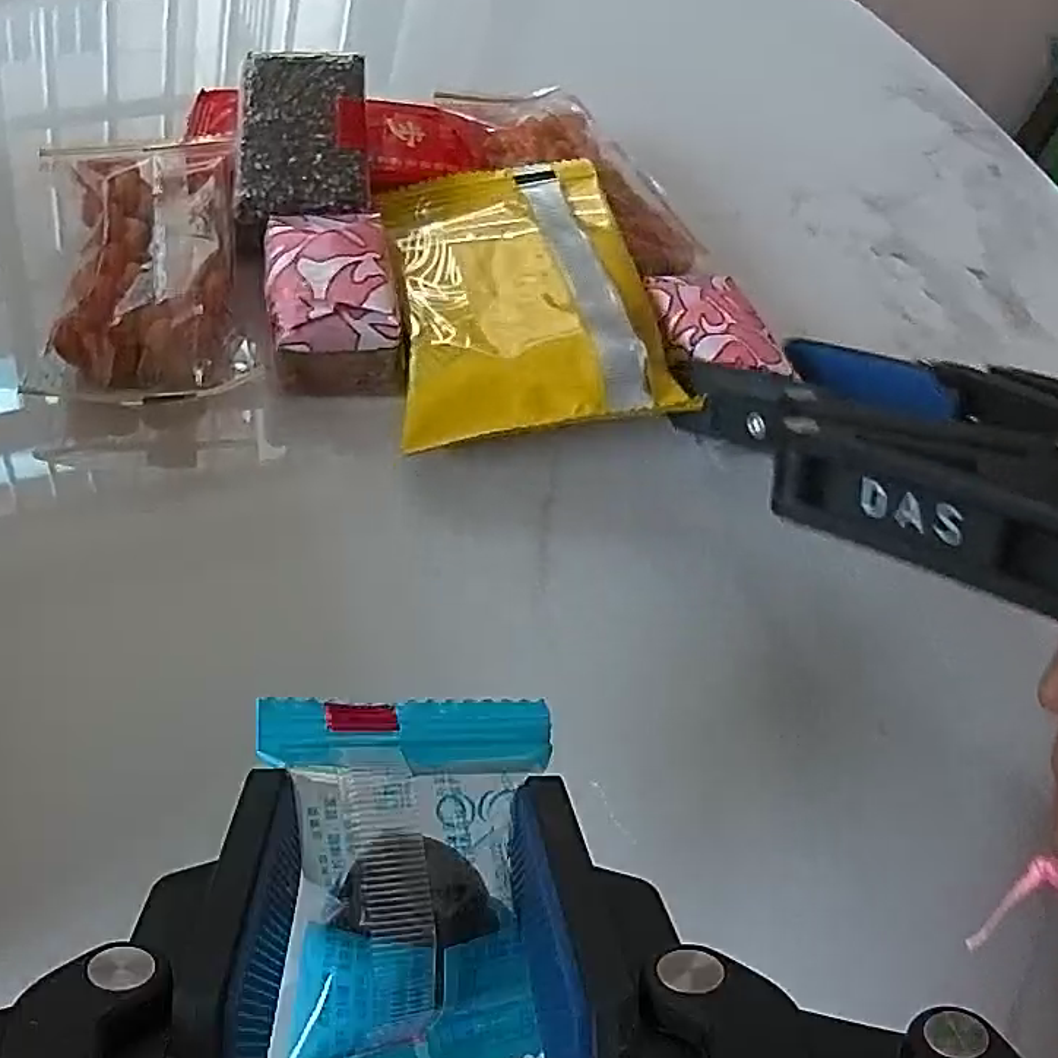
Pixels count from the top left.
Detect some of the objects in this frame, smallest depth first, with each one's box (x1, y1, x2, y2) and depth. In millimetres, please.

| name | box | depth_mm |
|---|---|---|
| pink wrapped candy | [264, 215, 405, 393] | 204 |
| yellow snack packet | [380, 159, 696, 453] | 215 |
| black speckled snack bar | [234, 53, 371, 250] | 219 |
| red snack packet | [186, 89, 491, 193] | 255 |

